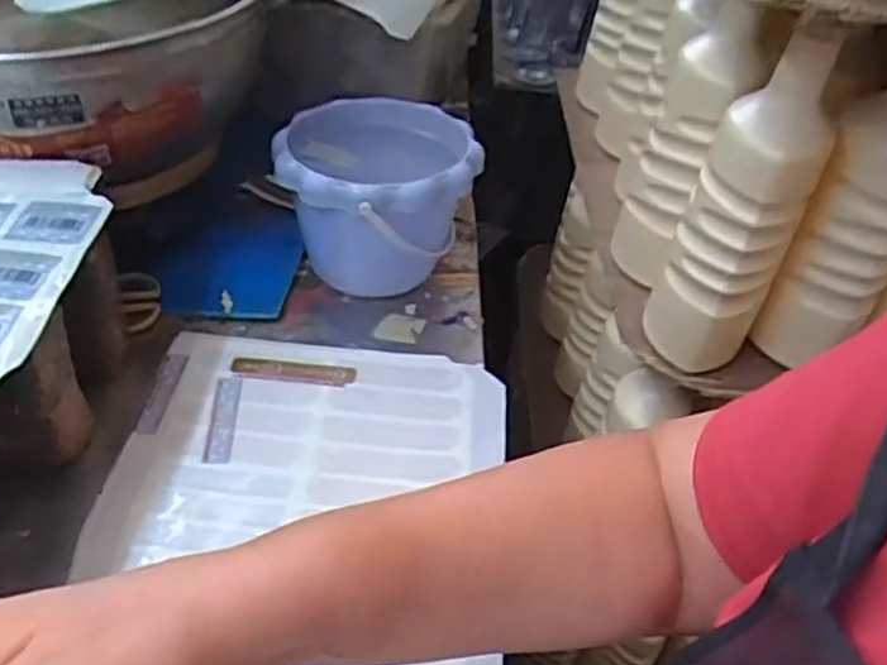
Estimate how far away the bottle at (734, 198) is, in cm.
54.6
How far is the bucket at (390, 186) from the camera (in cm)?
66.1
